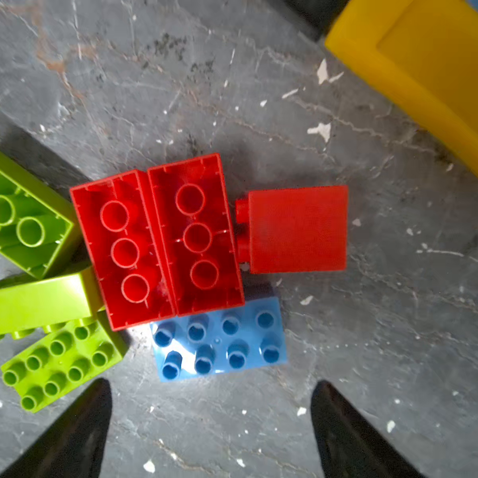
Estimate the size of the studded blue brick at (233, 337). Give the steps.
Actual size ≈ 6.2 cm
Edge pixels: (154, 351), (283, 329)
Size in pixels = √((283 - 154)² + (351 - 329)²) = 131 px
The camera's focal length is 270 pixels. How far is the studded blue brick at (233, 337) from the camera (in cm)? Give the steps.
Depth = focal length · actual size / size in pixels = 270 · 6.2 / 131 = 12.8 cm
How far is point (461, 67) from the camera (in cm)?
8.6
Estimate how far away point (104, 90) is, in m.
0.132
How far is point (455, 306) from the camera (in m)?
0.139
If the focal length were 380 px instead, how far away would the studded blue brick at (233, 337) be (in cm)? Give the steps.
Depth = focal length · actual size / size in pixels = 380 · 6.2 / 131 = 18.0 cm
